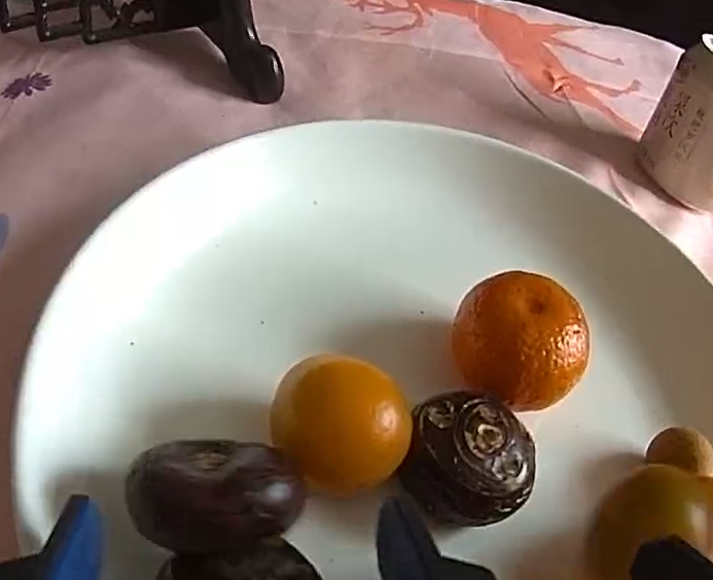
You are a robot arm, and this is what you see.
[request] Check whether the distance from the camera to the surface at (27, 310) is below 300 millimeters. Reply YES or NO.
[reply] YES
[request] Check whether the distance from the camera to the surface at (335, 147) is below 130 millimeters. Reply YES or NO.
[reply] NO
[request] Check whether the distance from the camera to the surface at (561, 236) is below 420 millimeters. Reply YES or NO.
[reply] YES
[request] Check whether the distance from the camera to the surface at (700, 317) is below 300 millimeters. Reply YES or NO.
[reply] YES
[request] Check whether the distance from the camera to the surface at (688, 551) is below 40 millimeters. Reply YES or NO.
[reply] NO
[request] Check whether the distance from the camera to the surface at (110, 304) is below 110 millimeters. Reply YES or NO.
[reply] NO
